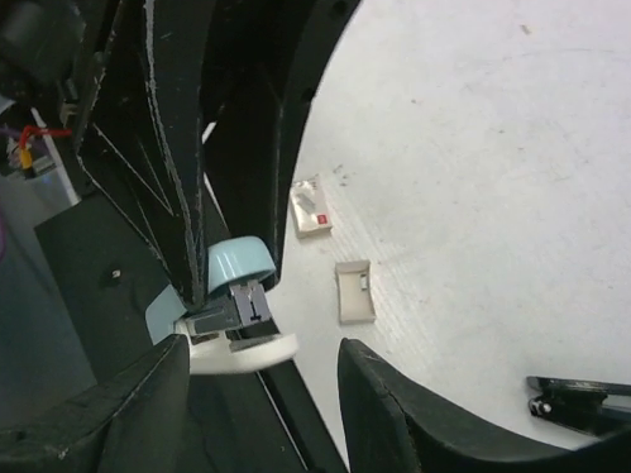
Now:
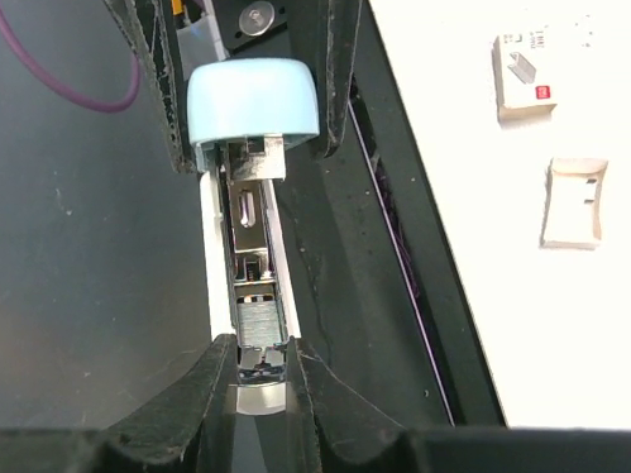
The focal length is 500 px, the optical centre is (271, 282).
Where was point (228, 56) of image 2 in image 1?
[81, 201]
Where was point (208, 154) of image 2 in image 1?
moved
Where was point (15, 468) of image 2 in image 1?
on the gripper
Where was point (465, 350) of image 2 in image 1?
[304, 409]
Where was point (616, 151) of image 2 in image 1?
[374, 254]
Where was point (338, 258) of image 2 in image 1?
hidden
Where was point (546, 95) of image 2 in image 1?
[324, 221]
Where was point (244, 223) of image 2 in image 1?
moved
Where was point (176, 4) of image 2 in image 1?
[27, 159]
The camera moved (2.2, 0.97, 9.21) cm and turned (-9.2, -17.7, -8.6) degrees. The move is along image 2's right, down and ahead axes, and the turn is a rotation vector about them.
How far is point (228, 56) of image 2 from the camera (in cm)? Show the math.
Same point in image 1: (81, 201)
Lens distortion: small
Without the rotation = (81, 201) rotated by (9.2, 17.7, 8.6) degrees = (259, 107)
Disparity in y = 107 - 56 = 51 px
Pixels from centre = 107 - 282 = -175 px
Depth = (focal length * move down - pixels from centre * move ahead) / disparity = (500 * 0.97 - (-175) * 9.21) / 51 = (485 - (-1611.75)) / 51 = 2096.75 / 51 = 41.1 cm
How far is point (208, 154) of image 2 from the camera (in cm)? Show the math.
Same point in image 1: it moved, so can't triangulate
Depth ≈ 12.6 cm
